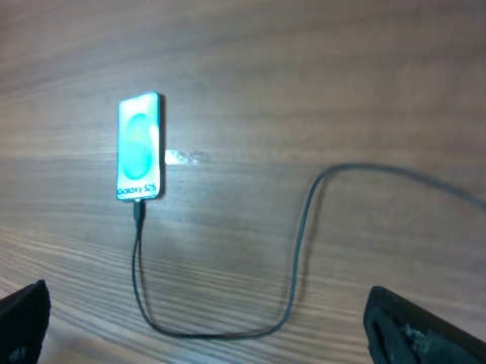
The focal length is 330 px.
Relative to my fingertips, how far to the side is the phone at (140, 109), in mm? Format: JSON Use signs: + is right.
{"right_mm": -95}
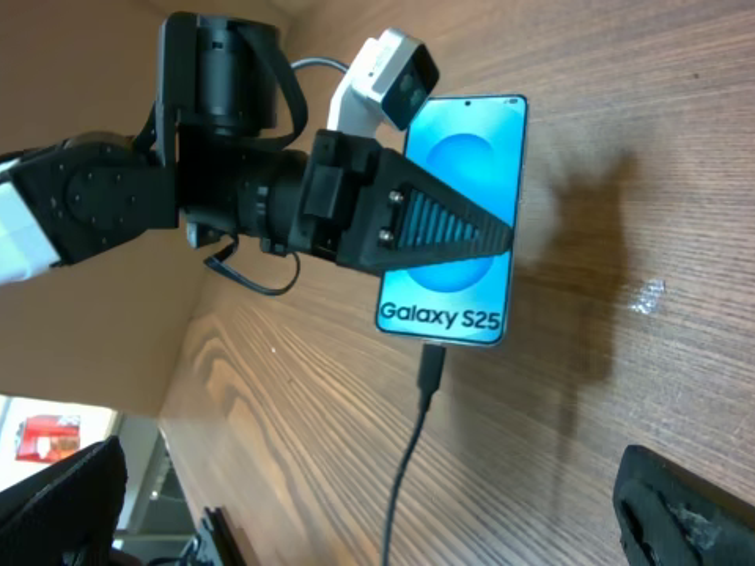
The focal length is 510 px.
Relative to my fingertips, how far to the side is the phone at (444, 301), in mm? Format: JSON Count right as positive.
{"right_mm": 37}
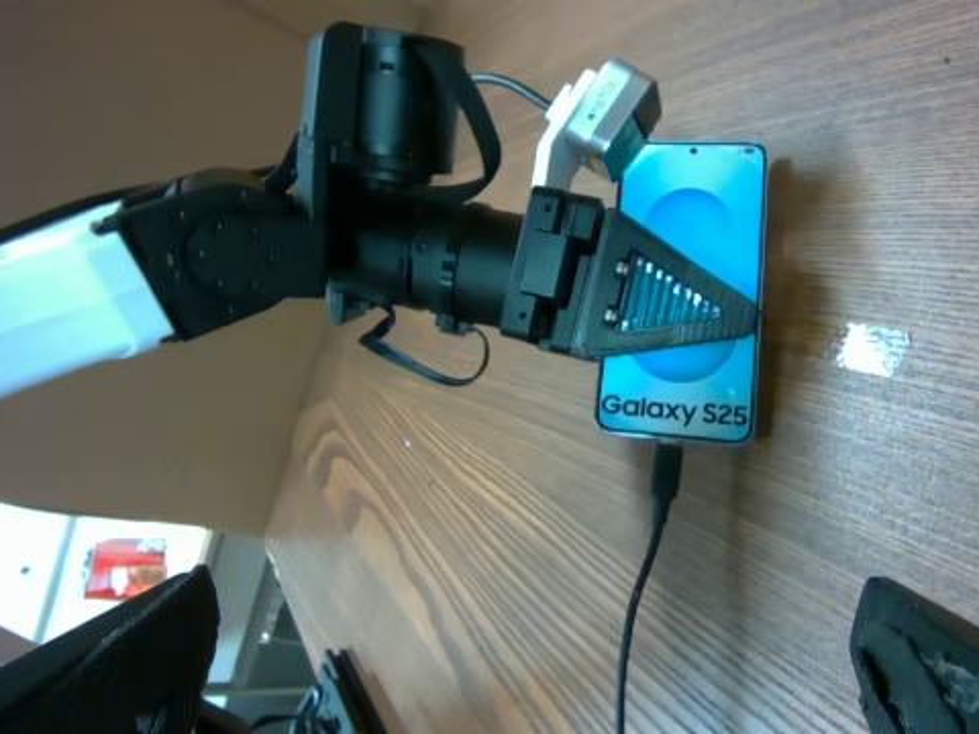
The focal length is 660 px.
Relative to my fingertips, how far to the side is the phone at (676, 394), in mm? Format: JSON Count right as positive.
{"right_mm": 60}
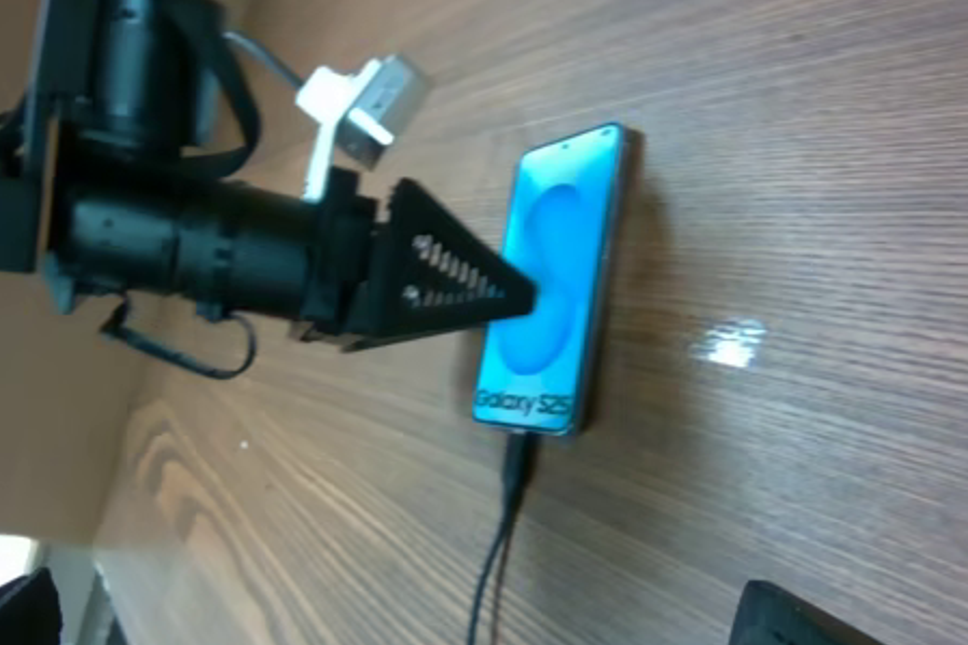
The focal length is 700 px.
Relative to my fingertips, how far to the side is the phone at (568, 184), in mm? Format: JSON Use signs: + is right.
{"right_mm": 79}
